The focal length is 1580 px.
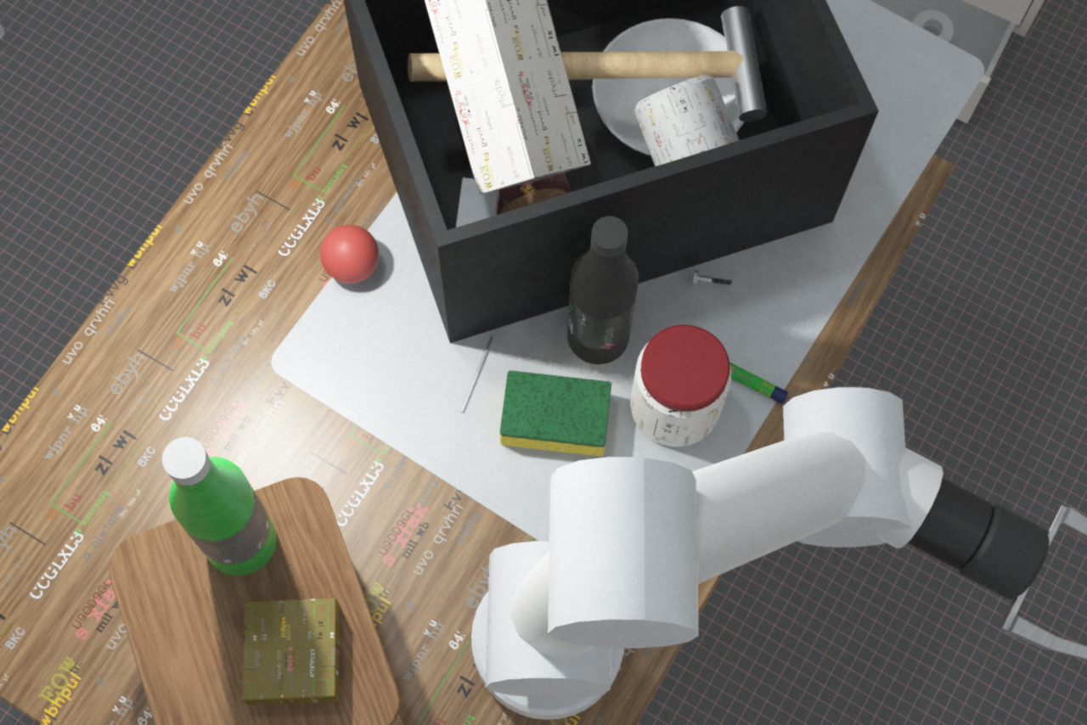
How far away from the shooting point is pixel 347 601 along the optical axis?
4.255ft

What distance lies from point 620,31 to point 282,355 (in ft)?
1.604

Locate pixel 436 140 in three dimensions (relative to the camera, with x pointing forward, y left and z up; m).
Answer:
(1.596, 0.108, 0.224)

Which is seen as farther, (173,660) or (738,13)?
(738,13)

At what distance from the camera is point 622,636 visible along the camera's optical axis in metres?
1.091

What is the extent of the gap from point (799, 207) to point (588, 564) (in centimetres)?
57.2

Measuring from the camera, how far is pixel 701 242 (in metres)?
1.503

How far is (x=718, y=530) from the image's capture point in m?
1.127

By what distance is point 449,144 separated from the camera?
159.4 centimetres

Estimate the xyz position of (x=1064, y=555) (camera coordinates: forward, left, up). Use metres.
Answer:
(2.232, -0.736, -0.273)

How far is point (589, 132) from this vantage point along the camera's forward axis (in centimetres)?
160.0

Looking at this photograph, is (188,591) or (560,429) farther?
(560,429)

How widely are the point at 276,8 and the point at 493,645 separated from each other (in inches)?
60.24

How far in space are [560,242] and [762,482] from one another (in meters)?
0.319

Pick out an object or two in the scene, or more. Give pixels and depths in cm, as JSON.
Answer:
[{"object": "hammer", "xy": [657, 64], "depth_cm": 148.7}]

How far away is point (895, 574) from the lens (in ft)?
7.285

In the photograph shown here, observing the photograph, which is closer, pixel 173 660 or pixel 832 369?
pixel 173 660

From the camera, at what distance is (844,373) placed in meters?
2.327
